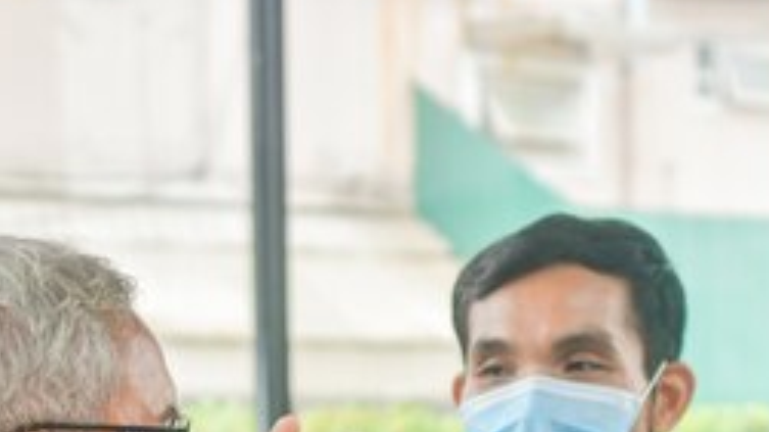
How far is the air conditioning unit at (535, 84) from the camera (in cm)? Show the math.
Edge pixels: (528, 15), (528, 151)
Actual size ≈ 23.2 cm
Size in pixels = 151 - 15 = 136 px
Focal length ≈ 2300 px
Depth = focal length * actual size / size in pixels = 2300 * 23.2 / 136 = 392.4 cm
